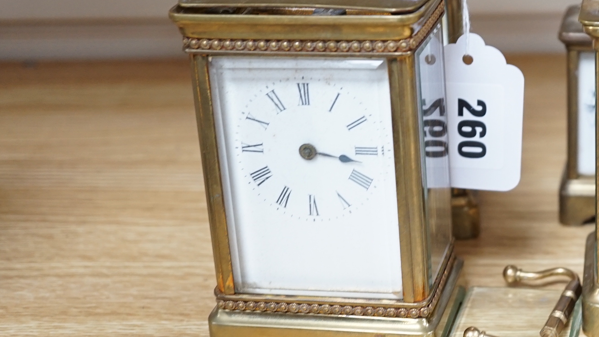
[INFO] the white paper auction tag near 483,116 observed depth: 54.3 centimeters
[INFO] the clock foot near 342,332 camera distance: 52.2 centimeters
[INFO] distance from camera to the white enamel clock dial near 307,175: 51.1 centimeters
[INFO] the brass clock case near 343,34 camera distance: 48.7 centimeters
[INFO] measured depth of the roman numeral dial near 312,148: 50.6 centimeters
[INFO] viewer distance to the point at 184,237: 62.4 centimeters
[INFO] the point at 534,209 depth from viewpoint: 64.3 centimeters
